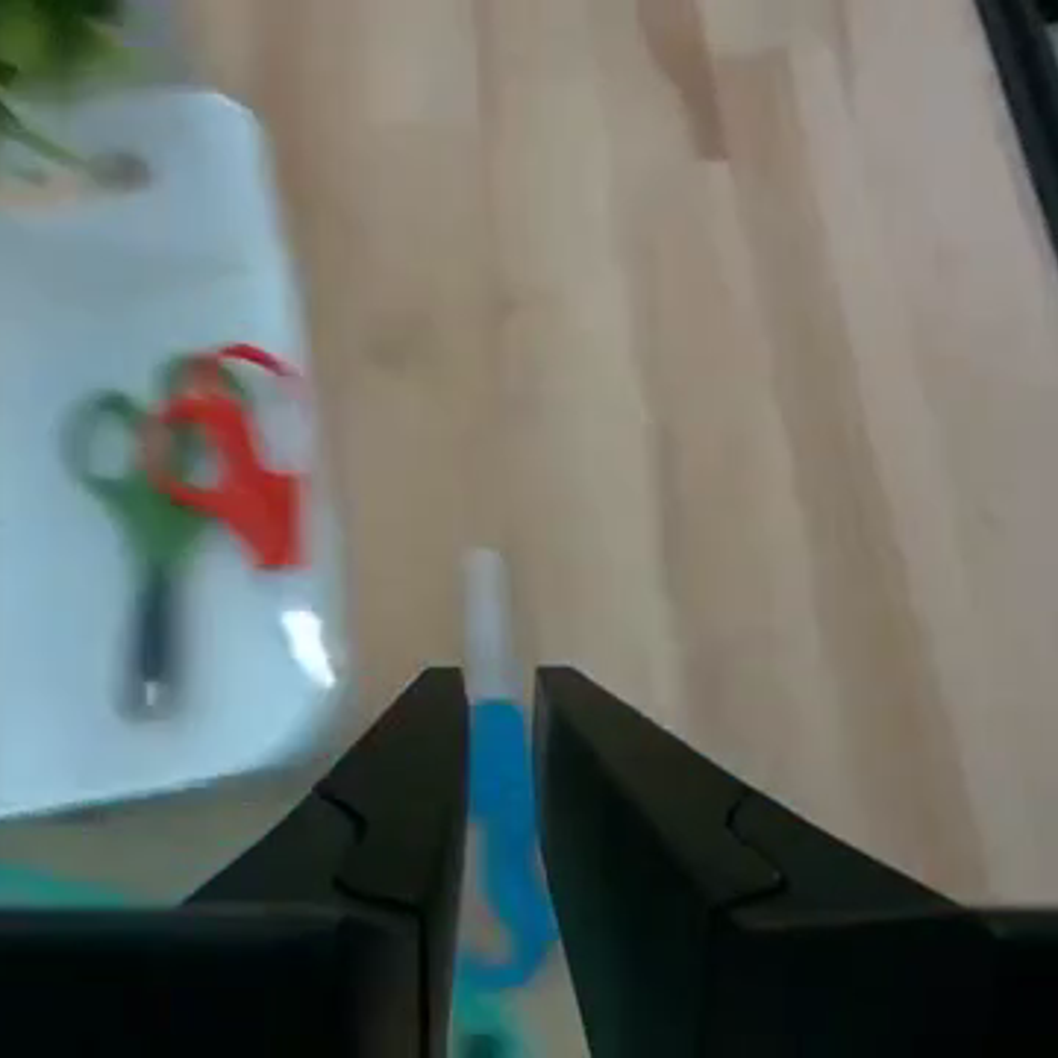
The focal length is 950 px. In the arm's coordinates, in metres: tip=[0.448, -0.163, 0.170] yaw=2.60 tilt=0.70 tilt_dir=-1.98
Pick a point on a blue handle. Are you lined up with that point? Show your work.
Blue handle: at (492, 747)
Going straight down, the gripper lands at: (523, 808)
Error right in the image: about -0.008 m
Error up in the image: about 0.017 m
Image right, in the arm's axes = (cos(yaw), sin(yaw)) = (cos(2.60), sin(2.60)) = (-0.857, 0.516)
Image up, in the arm's axes = (-sin(yaw), cos(yaw)) = (-0.516, -0.857)
Move = error right * image right + error up * image up = -0.008 * (-0.857, 0.516) + 0.017 * (-0.516, -0.857) = (-0.002, -0.019) m
Goal = tip + move = (0.448, -0.163) + (-0.002, -0.019) = (0.446, -0.182) m
Length of the move = sqrt((-0.002)^2 + (-0.019)^2) = 0.019 m
Lined up (within 0.02 m)? 0.019 < 0.02, so yes
